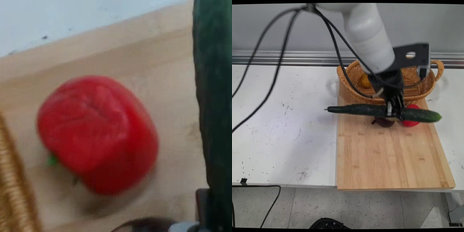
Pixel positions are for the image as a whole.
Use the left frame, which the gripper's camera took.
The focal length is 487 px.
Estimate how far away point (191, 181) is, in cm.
35.2
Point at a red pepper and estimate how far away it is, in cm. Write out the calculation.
Position in the image: (99, 134)
Opposite edges: (56, 88), (144, 176)
Apparent size = sqrt((144 - 56)^2 + (176 - 88)^2) = 124 px
Actual size: about 8.1 cm
Depth = focal length * actual size / apparent size = 487 * 8.1 / 124 = 31.8 cm
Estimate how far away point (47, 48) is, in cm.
38.2
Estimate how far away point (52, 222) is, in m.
0.362
